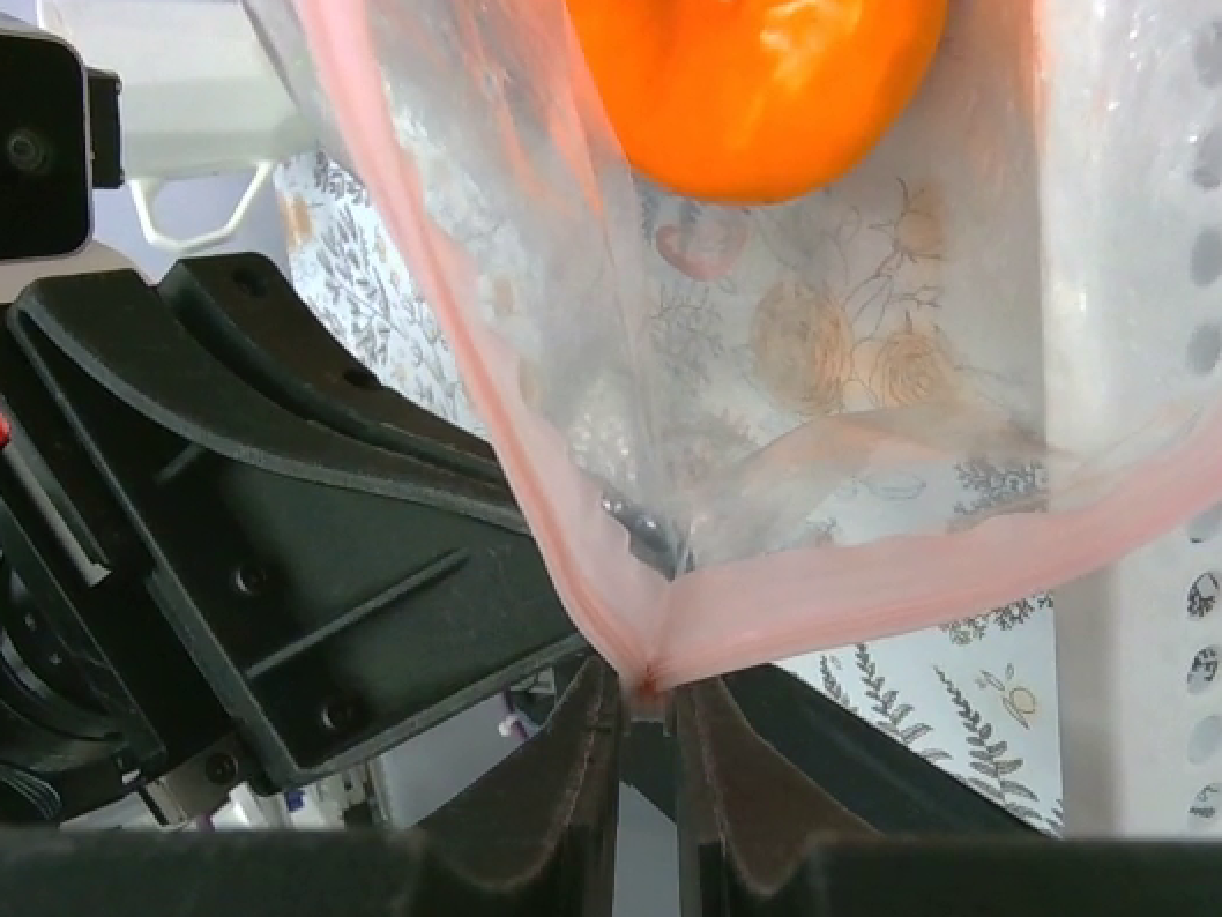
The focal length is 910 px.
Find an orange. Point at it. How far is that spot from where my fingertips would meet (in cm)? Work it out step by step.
Where the fingertips would meet: pixel (650, 679), depth ≈ 14.9 cm
Orange: pixel (738, 100), depth ≈ 16.8 cm
Ahead = object depth - fingertip depth = 16.8 - 14.9 = 1.9 cm
Right of the fingertips ≈ 1.6 cm
Down from the fingertips ≈ -10.5 cm
Straight-line distance = √(ahead² + right² + down²) = √(1.9² + 1.6² + (-10.5)²) = 10.8 cm
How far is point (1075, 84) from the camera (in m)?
0.102
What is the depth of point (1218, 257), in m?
0.115
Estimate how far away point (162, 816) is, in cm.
16.3
